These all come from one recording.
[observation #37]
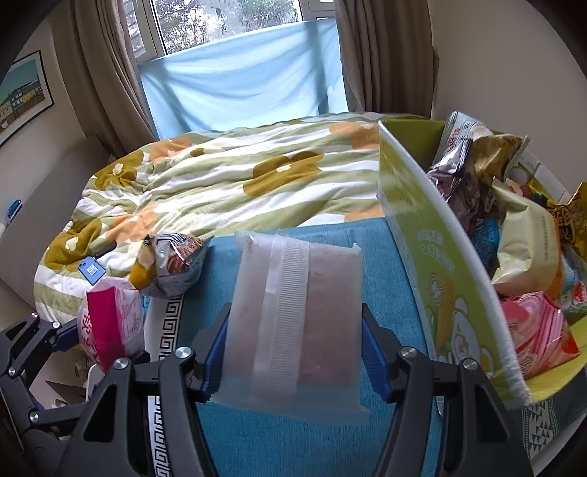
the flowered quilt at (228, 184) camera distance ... 73.9 cm
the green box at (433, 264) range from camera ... 15.6 cm
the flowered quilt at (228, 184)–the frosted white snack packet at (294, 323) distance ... 73.5 cm
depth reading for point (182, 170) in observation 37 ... 79.5 cm
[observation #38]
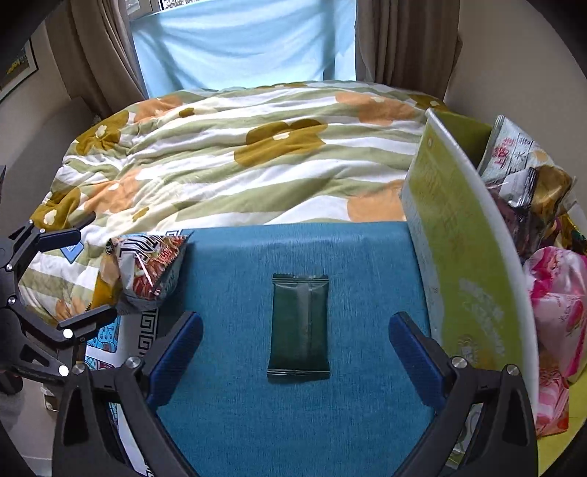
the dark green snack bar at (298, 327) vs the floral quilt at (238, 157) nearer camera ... The dark green snack bar
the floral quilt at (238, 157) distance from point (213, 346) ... 52.8 cm
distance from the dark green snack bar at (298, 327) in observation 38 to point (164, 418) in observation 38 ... 17.9 cm
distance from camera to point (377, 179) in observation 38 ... 49.3 cm
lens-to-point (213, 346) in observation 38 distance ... 18.9 cm
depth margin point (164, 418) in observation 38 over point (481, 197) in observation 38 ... 5.3 cm
